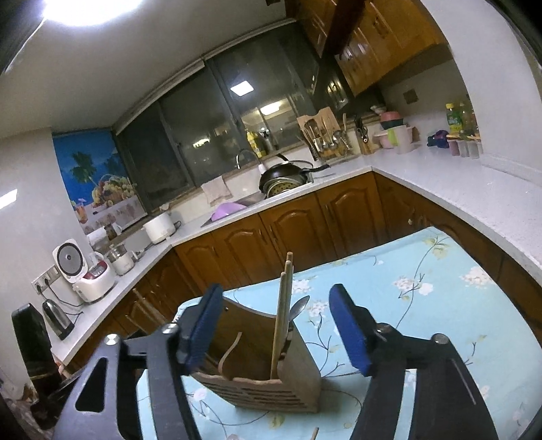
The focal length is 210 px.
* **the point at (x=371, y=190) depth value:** 1.11 m.
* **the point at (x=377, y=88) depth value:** 1.44 m.
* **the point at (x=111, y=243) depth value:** 1.42 m.
